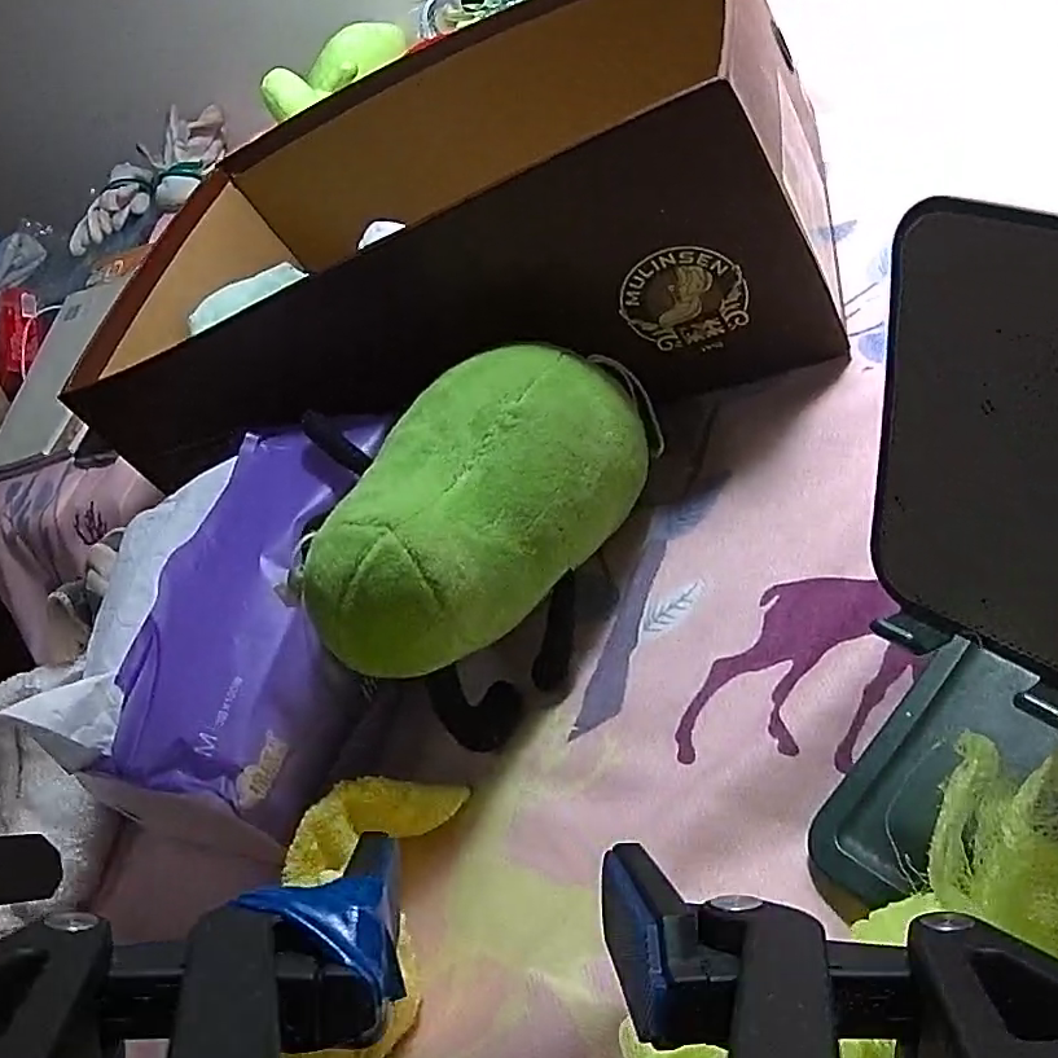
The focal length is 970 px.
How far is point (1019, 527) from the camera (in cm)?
15.7
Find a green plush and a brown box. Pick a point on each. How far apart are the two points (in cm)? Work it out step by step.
Green plush: pixel (512, 466), depth ≈ 26.5 cm
Brown box: pixel (598, 162), depth ≈ 26.2 cm
Offset in the image plane ≈ 9.6 cm
Depth offset = 26.5 - 26.2 = 0.3 cm
Straight-line distance = sqrt(offset in the image plane^2 + depth offset^2) = sqrt(9.6^2 + 0.3^2) = 9.6 cm
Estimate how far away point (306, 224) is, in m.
0.53
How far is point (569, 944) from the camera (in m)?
0.24
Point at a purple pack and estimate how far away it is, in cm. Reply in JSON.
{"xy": [238, 711], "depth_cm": 27.5}
